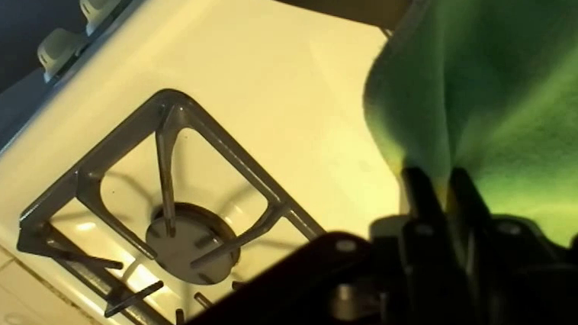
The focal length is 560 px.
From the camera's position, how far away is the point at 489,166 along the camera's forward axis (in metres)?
0.16

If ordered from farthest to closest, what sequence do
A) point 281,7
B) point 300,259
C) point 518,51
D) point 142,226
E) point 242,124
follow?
point 142,226 > point 242,124 > point 281,7 > point 518,51 > point 300,259

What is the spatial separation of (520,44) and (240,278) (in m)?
0.39

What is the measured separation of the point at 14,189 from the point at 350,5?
0.39 metres

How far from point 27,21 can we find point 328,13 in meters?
1.25

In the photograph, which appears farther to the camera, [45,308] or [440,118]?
[45,308]

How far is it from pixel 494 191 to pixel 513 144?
15mm

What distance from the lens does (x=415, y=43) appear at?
153 mm

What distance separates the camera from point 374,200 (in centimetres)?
40.3

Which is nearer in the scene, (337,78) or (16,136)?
(337,78)

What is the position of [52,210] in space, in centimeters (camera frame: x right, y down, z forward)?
(-20.4, 4.1, 50.8)

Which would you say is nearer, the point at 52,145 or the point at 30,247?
the point at 52,145

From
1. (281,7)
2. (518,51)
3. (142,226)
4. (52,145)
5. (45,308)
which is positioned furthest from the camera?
(45,308)

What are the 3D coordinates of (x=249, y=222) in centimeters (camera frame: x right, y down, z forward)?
(-3.1, 4.8, 46.1)

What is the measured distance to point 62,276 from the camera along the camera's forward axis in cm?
56.1

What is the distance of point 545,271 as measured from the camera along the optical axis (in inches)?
3.95

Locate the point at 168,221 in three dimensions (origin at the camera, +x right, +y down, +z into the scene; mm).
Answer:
(-94, 46, 453)

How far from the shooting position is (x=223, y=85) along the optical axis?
1.249ft

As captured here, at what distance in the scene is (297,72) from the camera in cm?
35.6

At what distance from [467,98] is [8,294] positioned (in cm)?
59.0

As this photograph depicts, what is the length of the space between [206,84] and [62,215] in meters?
0.22

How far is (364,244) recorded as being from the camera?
12.0 centimetres

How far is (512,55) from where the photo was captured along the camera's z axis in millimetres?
154
